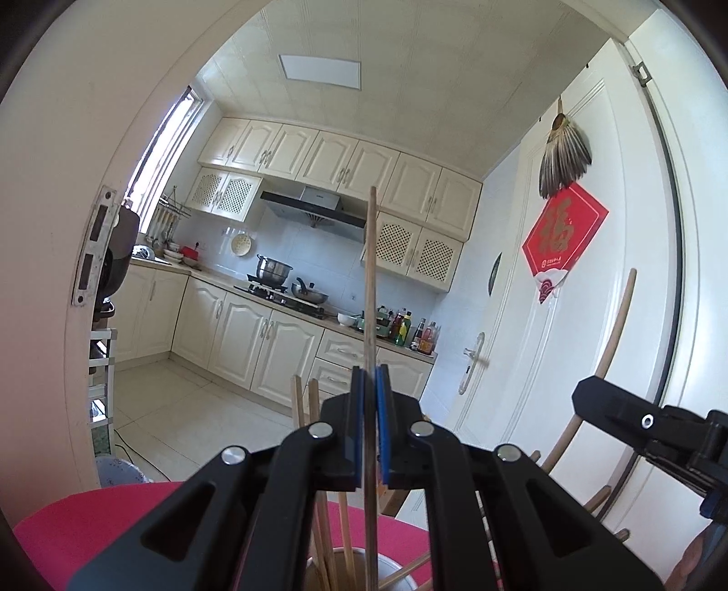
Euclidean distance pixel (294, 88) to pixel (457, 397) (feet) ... 7.5
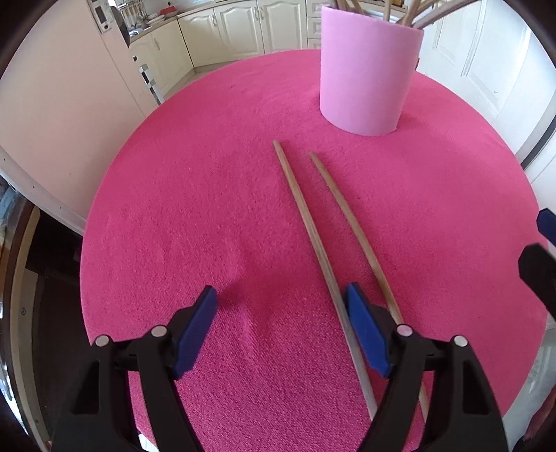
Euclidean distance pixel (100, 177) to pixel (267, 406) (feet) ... 1.2
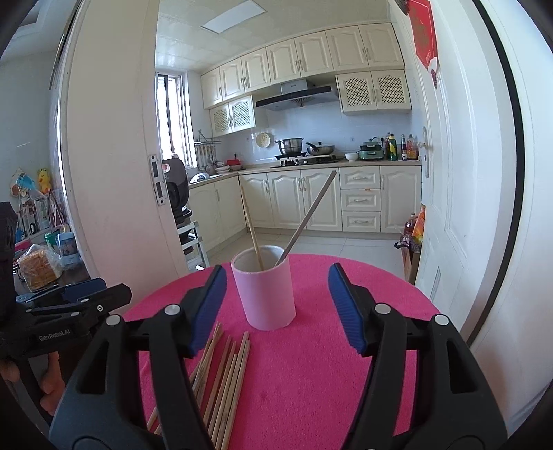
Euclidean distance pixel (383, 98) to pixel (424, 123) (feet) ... 4.1
